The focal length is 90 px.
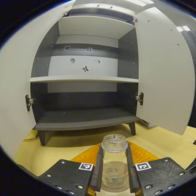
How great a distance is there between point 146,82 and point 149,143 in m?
0.344

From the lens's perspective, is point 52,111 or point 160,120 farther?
point 52,111

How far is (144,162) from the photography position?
58 mm

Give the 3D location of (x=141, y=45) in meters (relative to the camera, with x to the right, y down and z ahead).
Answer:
(0.213, -0.322, 0.336)

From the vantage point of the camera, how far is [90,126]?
0.329 meters

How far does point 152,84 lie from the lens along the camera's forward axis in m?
0.303

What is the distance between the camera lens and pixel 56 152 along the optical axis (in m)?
0.285

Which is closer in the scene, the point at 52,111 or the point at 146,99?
the point at 146,99

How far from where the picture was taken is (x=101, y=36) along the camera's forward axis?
0.569m

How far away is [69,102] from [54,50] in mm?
459

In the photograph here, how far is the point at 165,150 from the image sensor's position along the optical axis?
236 millimetres

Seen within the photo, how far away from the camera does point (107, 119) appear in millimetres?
392

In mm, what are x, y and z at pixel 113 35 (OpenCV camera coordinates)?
(98, -599, 540)

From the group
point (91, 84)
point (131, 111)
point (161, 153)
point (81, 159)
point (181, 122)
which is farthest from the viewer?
point (91, 84)

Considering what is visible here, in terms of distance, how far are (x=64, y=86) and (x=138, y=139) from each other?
570 millimetres

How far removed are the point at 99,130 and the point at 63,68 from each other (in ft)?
1.716

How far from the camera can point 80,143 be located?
37.7cm
